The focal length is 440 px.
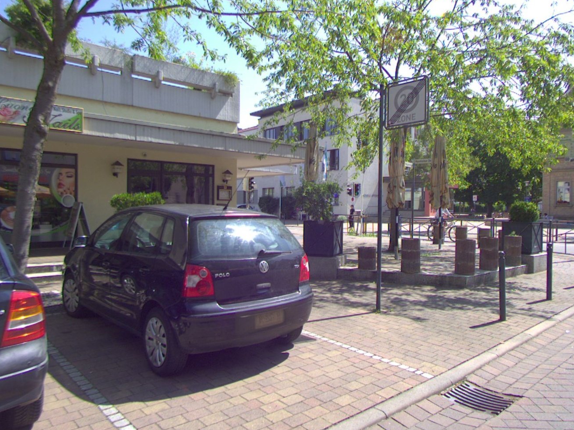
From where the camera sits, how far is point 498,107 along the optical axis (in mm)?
11372

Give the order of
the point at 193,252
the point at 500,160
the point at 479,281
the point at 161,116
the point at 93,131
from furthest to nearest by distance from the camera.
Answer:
the point at 500,160, the point at 161,116, the point at 93,131, the point at 479,281, the point at 193,252

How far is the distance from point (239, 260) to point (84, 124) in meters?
7.49

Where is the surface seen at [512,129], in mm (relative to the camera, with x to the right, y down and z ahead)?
(6056, -2235, 11832)

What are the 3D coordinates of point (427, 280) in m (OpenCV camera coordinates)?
(2.56, 1.15, 8.03)

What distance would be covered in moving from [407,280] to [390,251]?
3.76 meters

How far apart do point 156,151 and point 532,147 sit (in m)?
9.86

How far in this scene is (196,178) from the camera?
16409mm

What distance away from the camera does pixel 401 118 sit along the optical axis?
20.3 ft

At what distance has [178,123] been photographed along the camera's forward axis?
13.4 m

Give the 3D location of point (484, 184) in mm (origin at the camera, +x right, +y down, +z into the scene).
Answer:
(28094, -4239, 62467)

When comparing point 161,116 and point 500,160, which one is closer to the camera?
point 161,116

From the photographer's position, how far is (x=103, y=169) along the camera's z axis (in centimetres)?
1199

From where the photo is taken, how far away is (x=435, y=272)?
315 inches

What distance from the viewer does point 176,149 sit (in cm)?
1261

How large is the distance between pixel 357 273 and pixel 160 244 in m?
5.20

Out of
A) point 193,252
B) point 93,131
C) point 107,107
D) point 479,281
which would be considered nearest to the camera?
point 193,252

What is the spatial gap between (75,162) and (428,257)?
9.41 metres

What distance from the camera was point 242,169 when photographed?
18212 millimetres

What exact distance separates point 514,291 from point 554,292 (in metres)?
0.59

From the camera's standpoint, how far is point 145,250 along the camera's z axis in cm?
426

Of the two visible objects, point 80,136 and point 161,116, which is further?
point 161,116

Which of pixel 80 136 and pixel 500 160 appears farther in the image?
pixel 500 160
